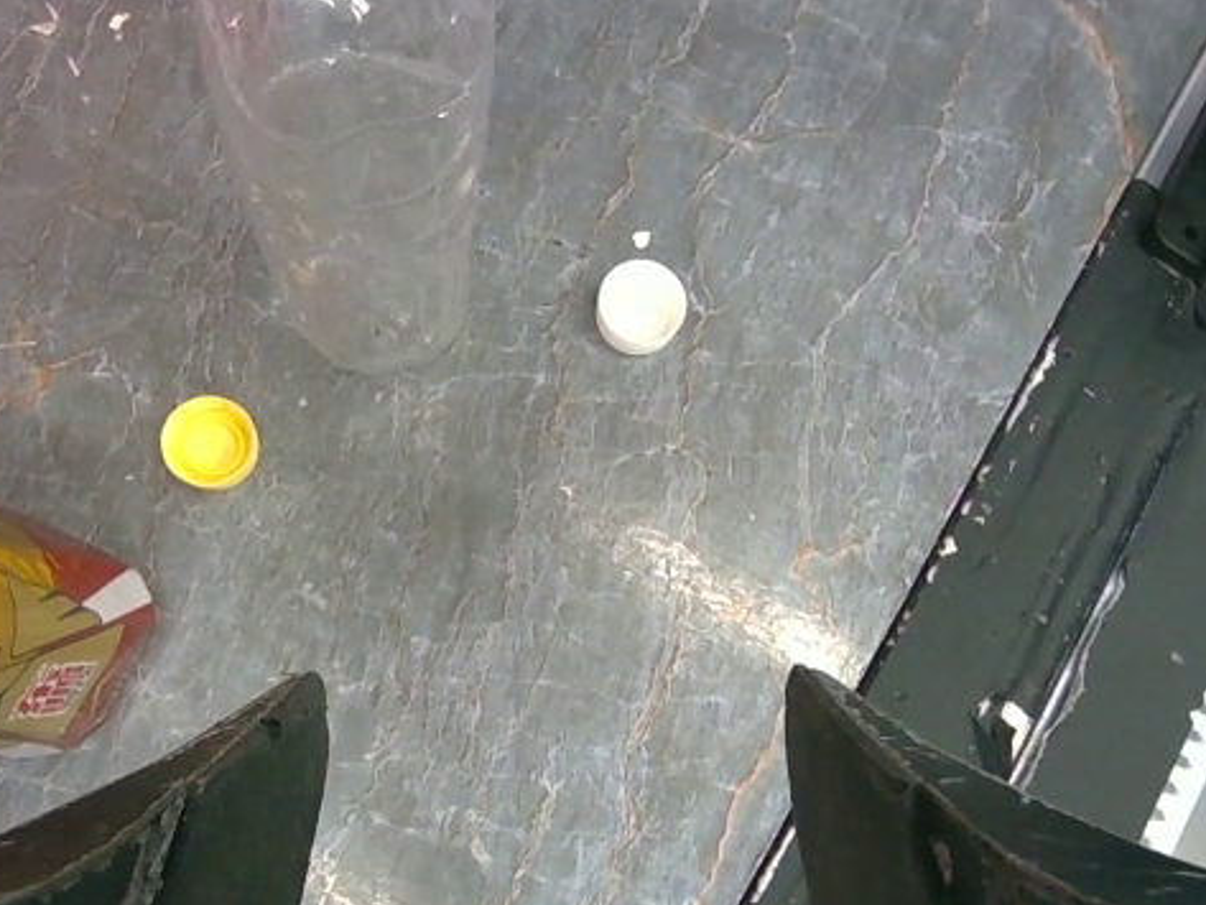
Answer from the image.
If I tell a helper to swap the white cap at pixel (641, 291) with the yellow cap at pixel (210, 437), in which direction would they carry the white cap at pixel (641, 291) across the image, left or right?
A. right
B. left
B
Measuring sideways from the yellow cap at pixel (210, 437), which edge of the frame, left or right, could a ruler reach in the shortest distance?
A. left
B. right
A
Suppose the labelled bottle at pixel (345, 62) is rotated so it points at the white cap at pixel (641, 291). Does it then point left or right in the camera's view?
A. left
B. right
B
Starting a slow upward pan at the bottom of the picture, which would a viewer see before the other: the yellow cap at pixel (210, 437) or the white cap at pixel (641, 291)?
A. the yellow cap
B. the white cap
A
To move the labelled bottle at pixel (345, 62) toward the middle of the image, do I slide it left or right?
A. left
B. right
B
